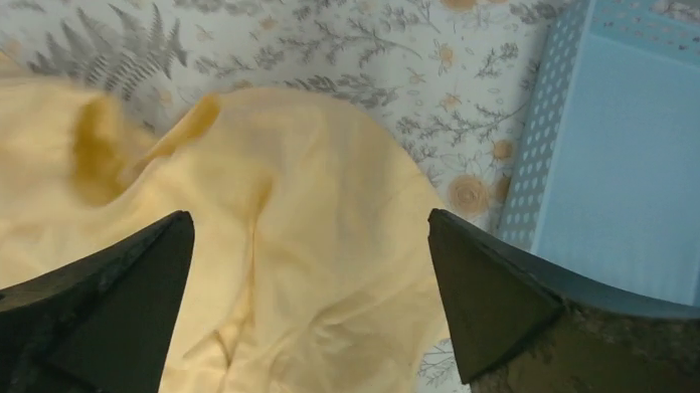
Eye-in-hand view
(1) What is the remaining forward travel for the fingers to reach the blue basket at (x=620, y=208) (inches)?
Solution: 5.8
(2) Along the direction of approach, how far does the cloth at (x=24, y=178) lie ahead of the tips (inches)?
Solution: 3.6
(3) Sideways adjustment for the cloth at (x=24, y=178) (inches)? Count right as positive.
Solution: -7.3
